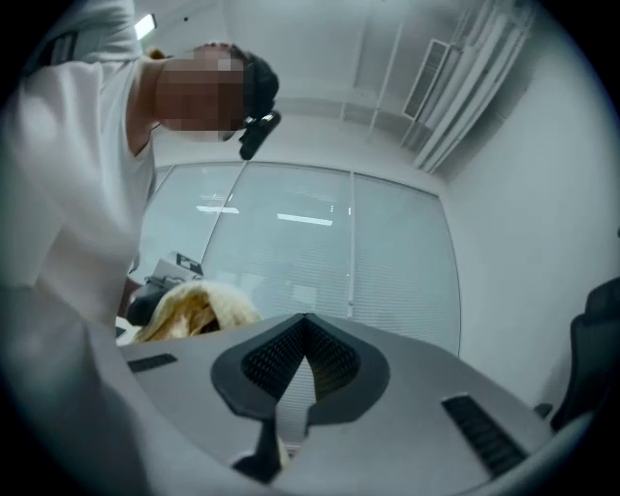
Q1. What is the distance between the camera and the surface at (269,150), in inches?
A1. 56.7

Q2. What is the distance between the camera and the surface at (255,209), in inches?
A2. 45.2

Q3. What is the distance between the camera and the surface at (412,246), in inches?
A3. 42.8

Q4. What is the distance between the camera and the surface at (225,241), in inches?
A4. 40.7

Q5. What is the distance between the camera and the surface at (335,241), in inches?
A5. 42.2

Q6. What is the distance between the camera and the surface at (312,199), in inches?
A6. 47.4

